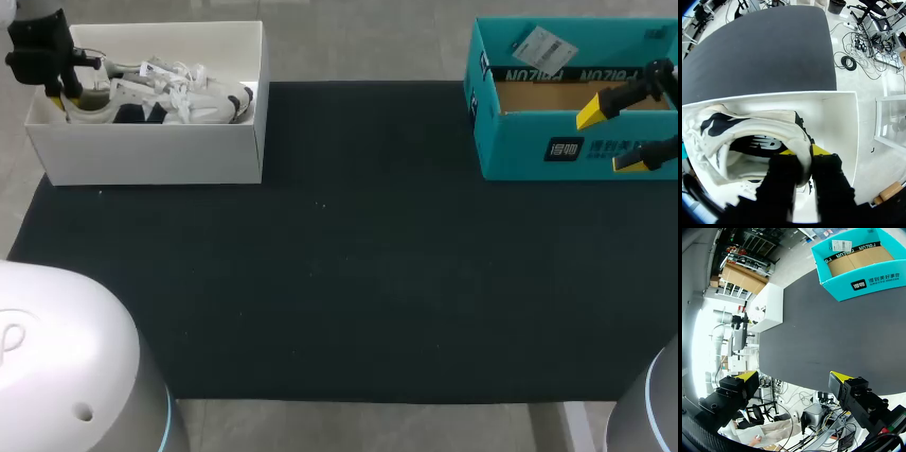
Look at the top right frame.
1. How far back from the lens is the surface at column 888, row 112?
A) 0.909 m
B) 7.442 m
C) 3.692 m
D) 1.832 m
A
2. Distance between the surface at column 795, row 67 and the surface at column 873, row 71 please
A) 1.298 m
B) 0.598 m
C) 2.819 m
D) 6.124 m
A
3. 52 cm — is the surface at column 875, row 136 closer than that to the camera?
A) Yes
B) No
B
